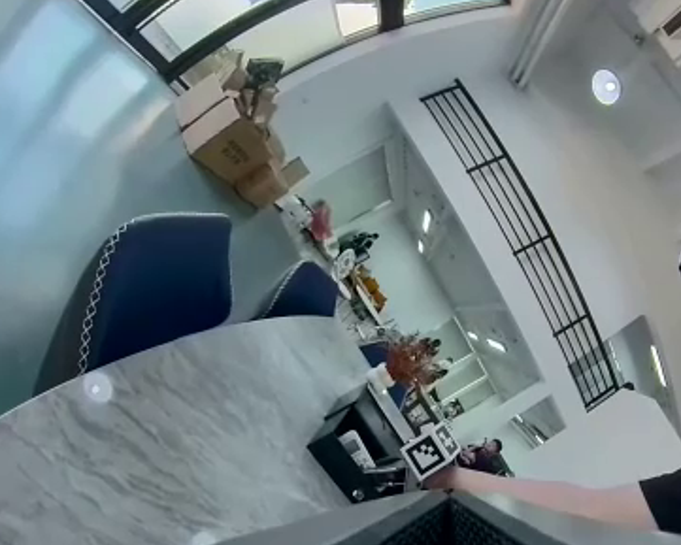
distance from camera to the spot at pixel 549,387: 331.7 cm.
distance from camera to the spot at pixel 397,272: 625.9 cm.
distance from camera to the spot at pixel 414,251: 617.3 cm.
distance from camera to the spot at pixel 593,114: 344.3 cm.
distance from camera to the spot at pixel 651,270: 292.9 cm.
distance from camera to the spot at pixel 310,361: 67.4 cm.
